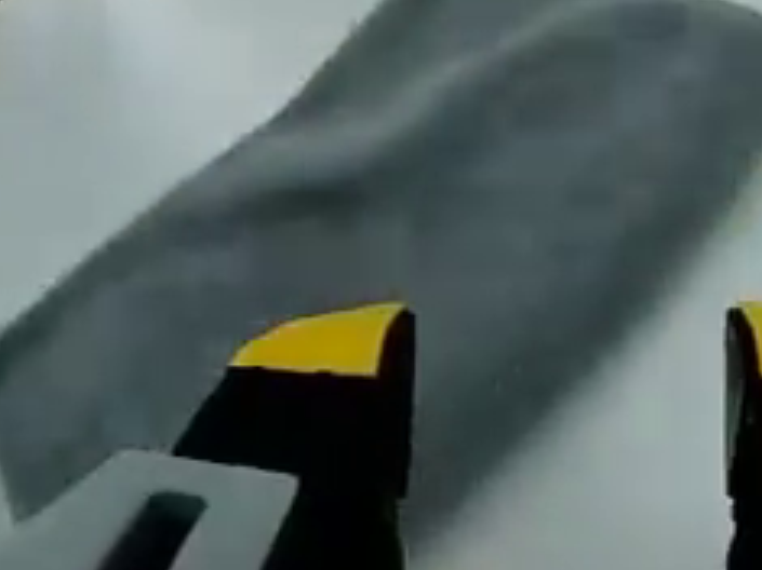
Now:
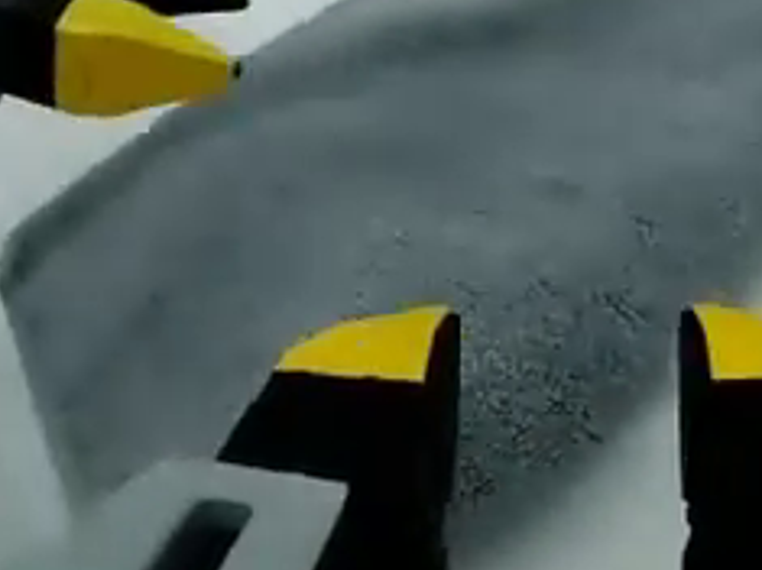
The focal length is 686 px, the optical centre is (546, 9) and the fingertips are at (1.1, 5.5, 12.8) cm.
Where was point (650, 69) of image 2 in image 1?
[494, 213]
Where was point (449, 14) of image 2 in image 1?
[308, 175]
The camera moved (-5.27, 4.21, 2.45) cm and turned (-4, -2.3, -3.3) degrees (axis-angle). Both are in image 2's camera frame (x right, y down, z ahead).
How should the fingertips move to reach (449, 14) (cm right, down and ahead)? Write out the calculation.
Match in image 1: (308, 175)
Lens distortion: too large to triangulate
Depth ≈ 25.9 cm
Right of the camera = (x - centre x) * depth / focal length = (449 - 546) * 25.9 / 686 = -3.7 cm
Down from the camera = (y - centre y) * depth / focal length = (14 - 9) * 25.9 / 686 = 0.2 cm
Offset = (right, down, depth) - fingertips = (-3.7, 0.2, 25.9) - (1.1, 5.5, 12.8) = (-4.8, -5.3, 13.1) cm
Between the fingers? no
